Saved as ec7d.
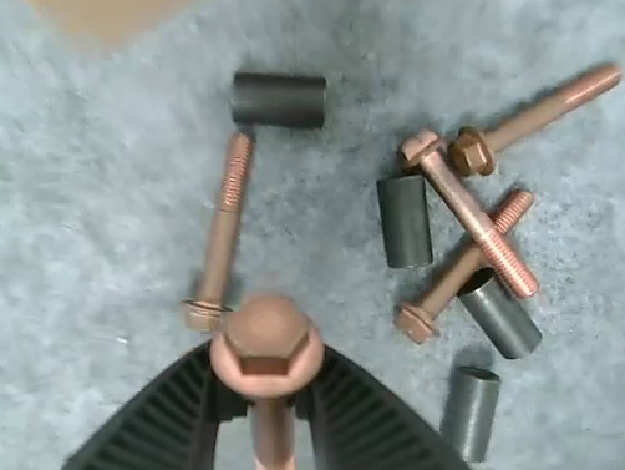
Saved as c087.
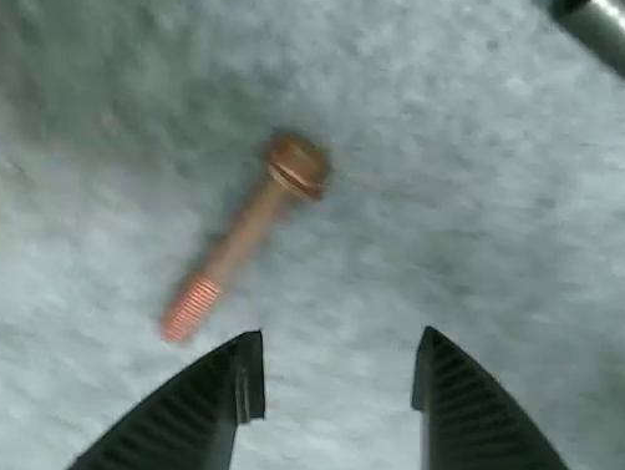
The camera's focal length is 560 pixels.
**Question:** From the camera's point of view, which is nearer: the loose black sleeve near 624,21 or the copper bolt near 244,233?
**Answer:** loose black sleeve

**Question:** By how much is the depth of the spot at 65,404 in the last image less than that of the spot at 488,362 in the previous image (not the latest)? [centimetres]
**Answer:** 5.1

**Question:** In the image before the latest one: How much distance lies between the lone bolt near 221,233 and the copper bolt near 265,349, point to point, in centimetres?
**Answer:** 10.7

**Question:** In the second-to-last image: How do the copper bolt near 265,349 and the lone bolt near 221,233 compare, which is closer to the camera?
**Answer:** copper bolt

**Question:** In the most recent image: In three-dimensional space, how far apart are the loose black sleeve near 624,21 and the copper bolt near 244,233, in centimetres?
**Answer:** 11.1

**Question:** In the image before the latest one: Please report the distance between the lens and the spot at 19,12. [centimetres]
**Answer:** 20.5

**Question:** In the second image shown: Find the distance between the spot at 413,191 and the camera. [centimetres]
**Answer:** 16.7

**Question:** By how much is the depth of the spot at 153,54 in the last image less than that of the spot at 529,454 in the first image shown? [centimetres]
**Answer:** 9.7

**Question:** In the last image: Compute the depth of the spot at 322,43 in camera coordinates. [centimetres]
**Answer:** 14.8

